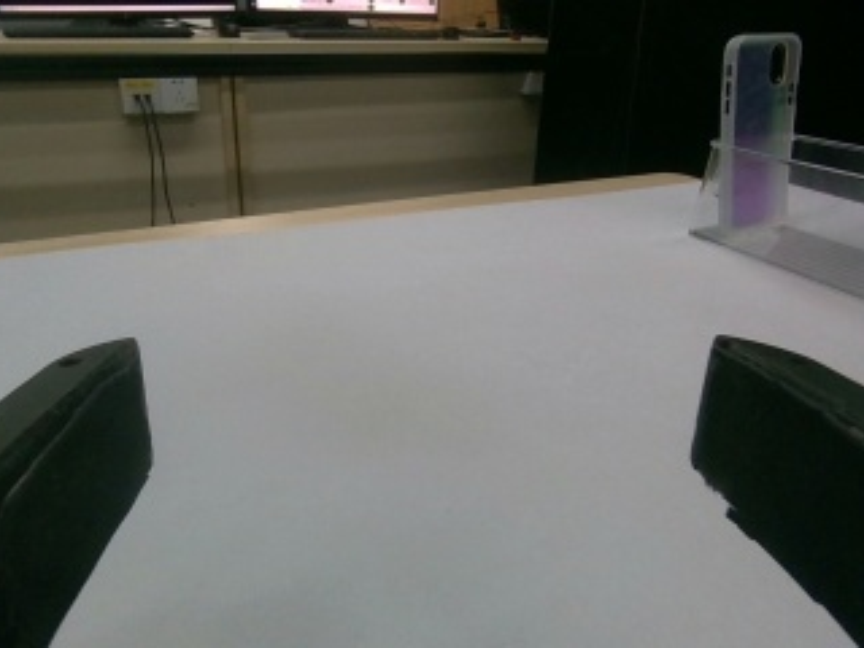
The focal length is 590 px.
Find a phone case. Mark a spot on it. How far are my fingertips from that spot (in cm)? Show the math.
Where the fingertips would meet: pixel (412, 363), depth ≈ 11.4 cm
Phone case: pixel (760, 55), depth ≈ 42.9 cm
Ahead = object depth − fingertip depth = 42.9 − 11.4 = 31.5 cm
Right of the fingertips ≈ 28.4 cm
Down from the fingertips ≈ -20.6 cm
Straight-line distance = √(ahead² + right² + down²) = √(31.5² + 28.4² + (-20.6)²) = 47.2 cm
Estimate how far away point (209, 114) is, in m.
1.424
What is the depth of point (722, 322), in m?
0.343
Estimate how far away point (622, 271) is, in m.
0.403
